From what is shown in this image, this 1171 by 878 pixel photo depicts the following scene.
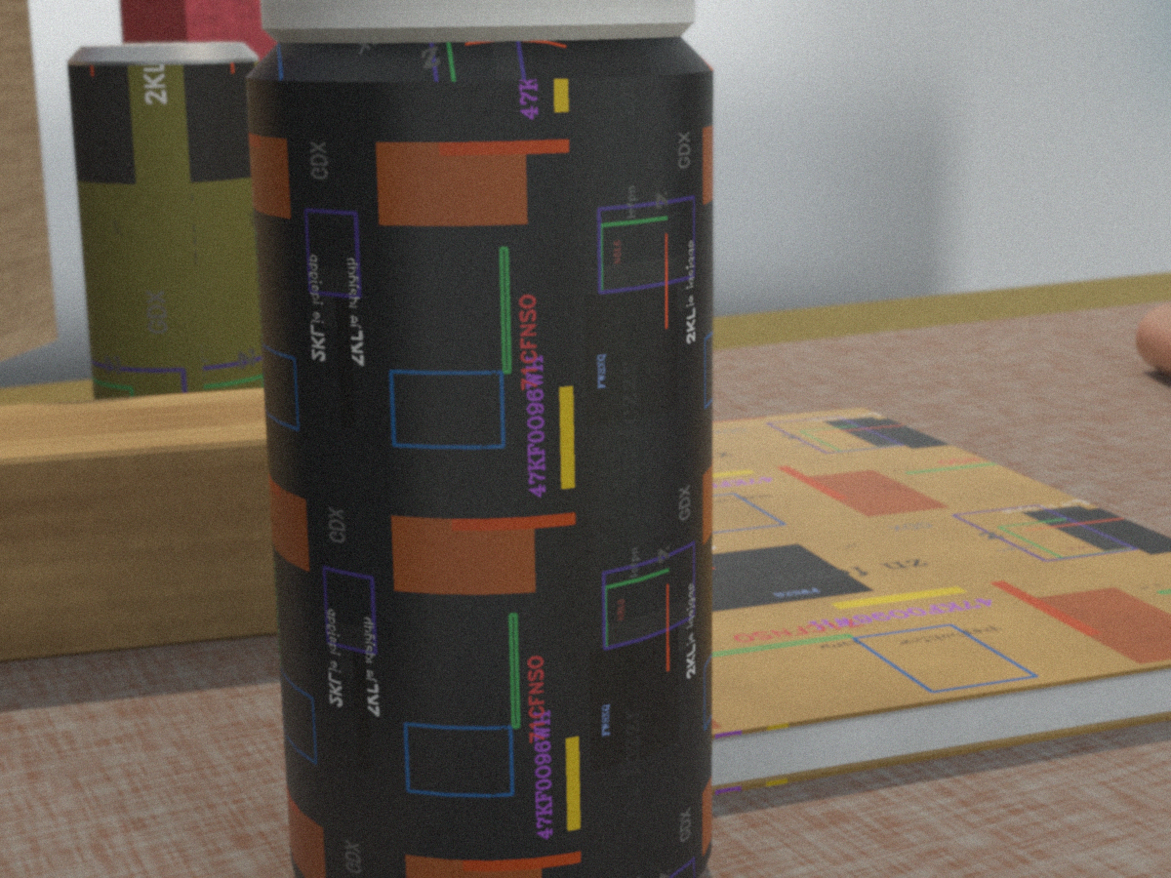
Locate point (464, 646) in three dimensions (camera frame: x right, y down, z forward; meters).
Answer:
(-0.017, 0.030, 0.254)

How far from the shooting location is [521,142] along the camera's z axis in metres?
0.238

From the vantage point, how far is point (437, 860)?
0.262 metres

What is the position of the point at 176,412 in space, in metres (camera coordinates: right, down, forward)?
(-0.100, -0.007, 0.435)

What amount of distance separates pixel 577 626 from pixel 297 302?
6.1cm

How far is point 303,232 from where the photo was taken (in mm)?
250

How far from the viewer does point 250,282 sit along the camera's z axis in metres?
0.506

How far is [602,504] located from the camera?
0.254 metres

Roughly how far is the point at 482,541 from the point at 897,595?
17.4 cm

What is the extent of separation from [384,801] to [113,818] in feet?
0.273

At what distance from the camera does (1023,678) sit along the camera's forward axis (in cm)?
35.0

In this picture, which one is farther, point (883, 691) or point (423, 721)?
point (883, 691)

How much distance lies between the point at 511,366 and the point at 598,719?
0.180 ft

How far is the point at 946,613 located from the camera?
0.389m

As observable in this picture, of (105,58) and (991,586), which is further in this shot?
(105,58)

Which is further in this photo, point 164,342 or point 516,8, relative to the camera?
point 164,342

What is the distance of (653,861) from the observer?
0.894 ft
